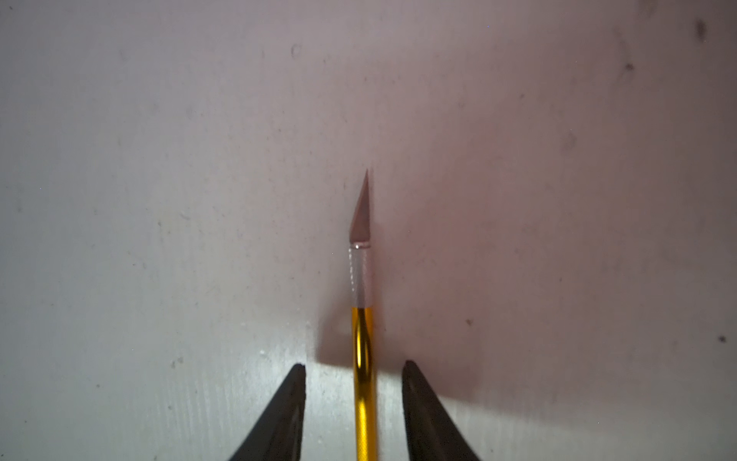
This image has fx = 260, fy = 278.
Would you say the point at (101, 156) sits under 5 centimeters away from the camera? (Y/N)
N
How far does the yellow carving knife at (362, 319) lie from the point of view of this shot in cm?
9.6
Compute the norm of the vector from the yellow carving knife at (362, 319) to the point at (432, 284). Give it in cm.
2.8
Depth to the point at (432, 284), please. Give it in cm.
9.2
So how far away from us is the point at (564, 444) in this picture in cm?
8.9
Tell me the distance from the camera to the point at (269, 167). Give it in cm.
9.8
How far apart are the point at (266, 77) and the point at (564, 444) in real space, point to point in cm?
16.0
What is the Euclidean distance between the point at (269, 167) and the point at (330, 340) in cm?
6.7
